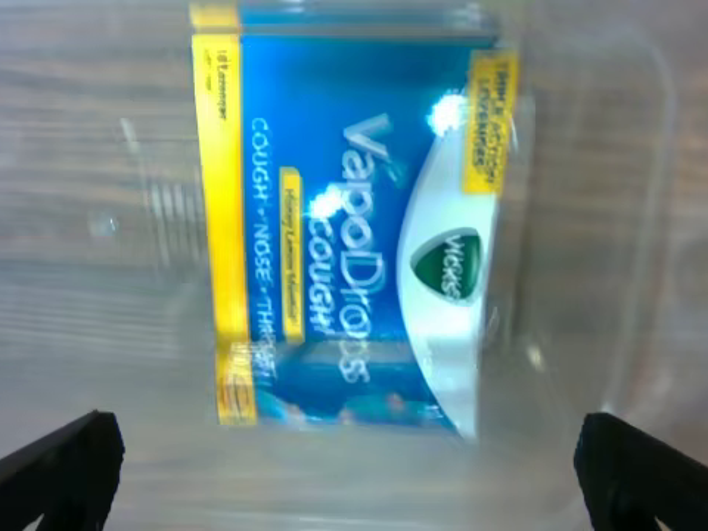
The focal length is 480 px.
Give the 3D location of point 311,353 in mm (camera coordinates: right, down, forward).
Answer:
(-12, 25, 135)

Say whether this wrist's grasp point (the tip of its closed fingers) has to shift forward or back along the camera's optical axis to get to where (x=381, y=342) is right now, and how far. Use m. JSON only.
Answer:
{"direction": "forward", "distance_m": 0.037}

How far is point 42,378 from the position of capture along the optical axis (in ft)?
0.645

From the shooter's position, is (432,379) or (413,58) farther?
(432,379)

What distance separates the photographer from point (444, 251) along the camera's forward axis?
0.122 metres

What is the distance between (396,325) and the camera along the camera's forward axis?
0.130 meters

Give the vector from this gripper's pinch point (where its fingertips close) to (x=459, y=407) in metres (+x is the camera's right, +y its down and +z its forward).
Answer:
(0.033, 0.006, 0.043)

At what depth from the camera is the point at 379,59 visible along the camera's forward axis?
10.9 cm

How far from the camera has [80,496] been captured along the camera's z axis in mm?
83

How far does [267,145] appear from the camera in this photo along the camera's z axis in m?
0.117

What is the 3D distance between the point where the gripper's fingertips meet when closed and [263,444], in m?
0.118

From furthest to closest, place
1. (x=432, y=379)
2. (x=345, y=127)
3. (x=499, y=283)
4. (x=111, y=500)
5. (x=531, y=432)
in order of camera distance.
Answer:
(x=531, y=432), (x=499, y=283), (x=432, y=379), (x=345, y=127), (x=111, y=500)

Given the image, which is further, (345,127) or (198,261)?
(198,261)

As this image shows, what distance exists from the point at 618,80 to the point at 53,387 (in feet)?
0.780

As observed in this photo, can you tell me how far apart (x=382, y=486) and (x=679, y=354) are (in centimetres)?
12.4

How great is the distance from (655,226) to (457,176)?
8.4cm

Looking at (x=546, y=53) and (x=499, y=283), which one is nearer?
(x=546, y=53)

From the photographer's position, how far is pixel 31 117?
0.159 m

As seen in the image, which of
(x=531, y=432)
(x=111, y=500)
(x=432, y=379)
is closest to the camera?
(x=111, y=500)

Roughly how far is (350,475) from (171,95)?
163 millimetres

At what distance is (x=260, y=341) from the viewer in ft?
0.443

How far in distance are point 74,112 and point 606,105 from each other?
0.171m

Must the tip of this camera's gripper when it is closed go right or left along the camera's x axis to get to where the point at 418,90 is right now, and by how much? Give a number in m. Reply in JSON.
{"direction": "right", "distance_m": 0.017}

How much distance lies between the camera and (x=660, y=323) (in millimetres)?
168

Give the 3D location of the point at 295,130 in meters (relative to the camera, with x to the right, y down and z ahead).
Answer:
(-0.014, -0.033, 0.115)

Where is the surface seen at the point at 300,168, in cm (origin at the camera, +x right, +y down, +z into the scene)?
(-1.3, -2.4, 11.8)

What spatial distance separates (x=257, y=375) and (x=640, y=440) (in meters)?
0.096
